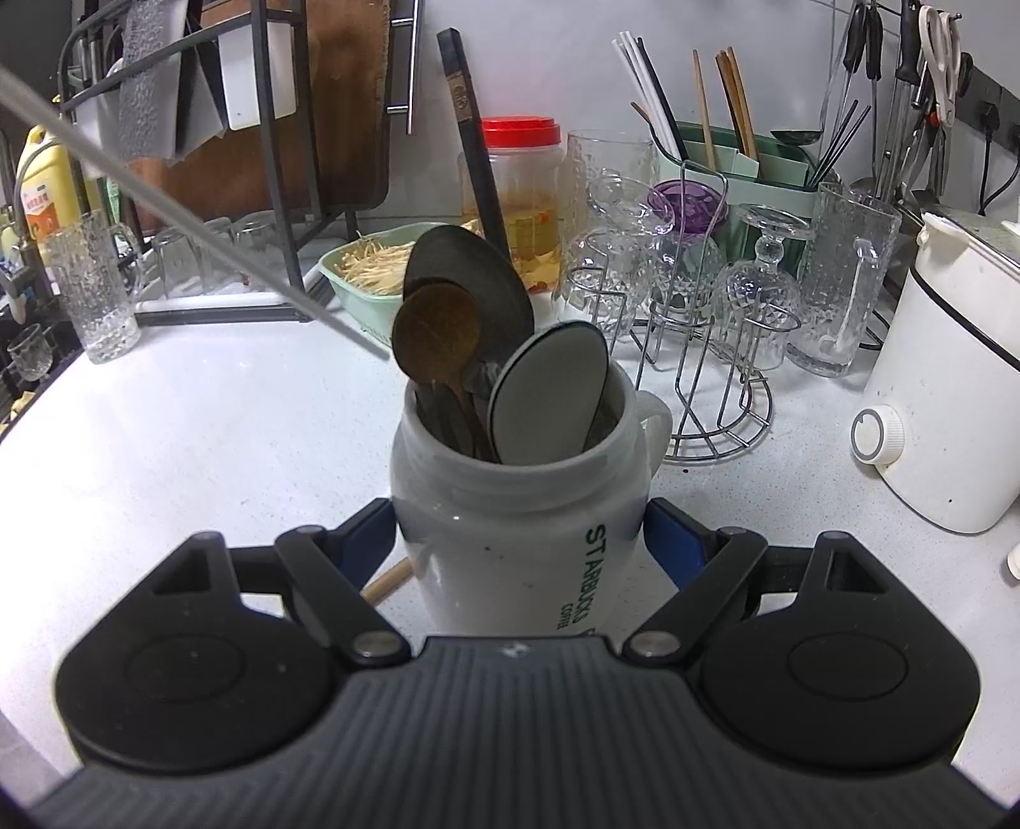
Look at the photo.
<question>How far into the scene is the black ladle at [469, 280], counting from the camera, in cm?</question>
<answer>10.6 cm.</answer>
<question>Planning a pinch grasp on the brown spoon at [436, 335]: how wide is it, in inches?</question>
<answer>0.8 in.</answer>
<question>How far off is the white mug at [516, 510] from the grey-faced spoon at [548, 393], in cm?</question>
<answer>2.9 cm.</answer>
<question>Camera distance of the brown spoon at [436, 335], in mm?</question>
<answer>110 mm.</answer>
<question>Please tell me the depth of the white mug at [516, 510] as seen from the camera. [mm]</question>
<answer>103 mm.</answer>
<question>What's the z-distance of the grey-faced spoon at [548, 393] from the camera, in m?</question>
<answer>0.114 m.</answer>
